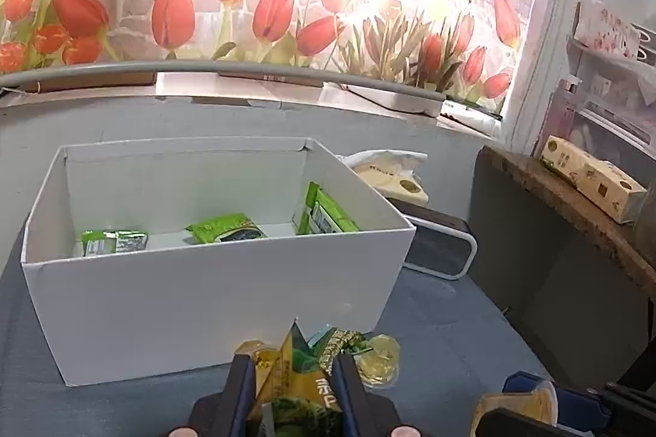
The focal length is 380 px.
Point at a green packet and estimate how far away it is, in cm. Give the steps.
Position in the image: (224, 228)
Edges: (188, 231), (255, 225)
Size in the image = sqrt((255 - 188)**2 + (231 - 225)**2) = 67 px
Actual size ~ 7.6 cm
Distance = focal length * actual size / size in the image = 380 * 7.6 / 67 = 43.1 cm
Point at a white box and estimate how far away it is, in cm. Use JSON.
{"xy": [177, 305], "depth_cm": 23.9}
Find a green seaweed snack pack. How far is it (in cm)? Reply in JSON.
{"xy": [295, 417], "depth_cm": 9.2}
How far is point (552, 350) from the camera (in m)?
1.208
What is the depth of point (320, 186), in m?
0.422
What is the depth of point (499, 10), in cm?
56.7
